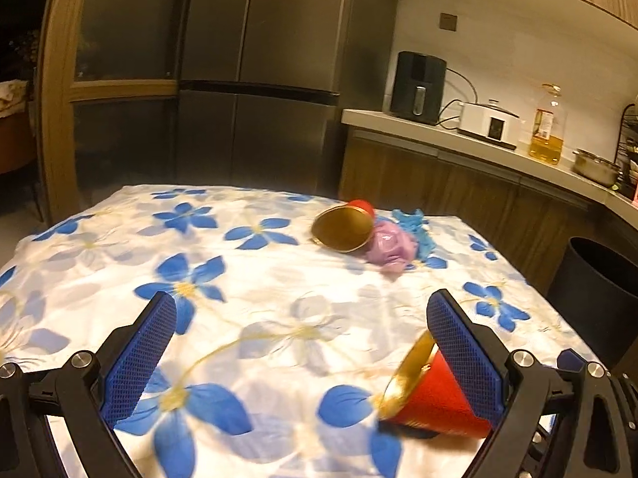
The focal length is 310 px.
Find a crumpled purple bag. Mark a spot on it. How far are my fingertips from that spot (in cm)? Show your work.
Where the fingertips would meet: pixel (300, 290), depth ≈ 13.1 cm
Crumpled purple bag: pixel (390, 252), depth ≈ 35.3 cm
Ahead = object depth − fingertip depth = 35.3 − 13.1 = 22.2 cm
Right of the fingertips ≈ 10.7 cm
Down from the fingertips ≈ 1.4 cm
Distance = √(ahead² + right² + down²) = √(22.2² + 10.7² + 1.4²) = 24.7 cm
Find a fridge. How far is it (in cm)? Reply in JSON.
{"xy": [279, 37], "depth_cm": 88.9}
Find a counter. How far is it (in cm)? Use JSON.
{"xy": [451, 136], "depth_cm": 84.4}
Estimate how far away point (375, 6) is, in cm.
98.8
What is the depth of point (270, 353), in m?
0.217
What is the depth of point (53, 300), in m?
0.193
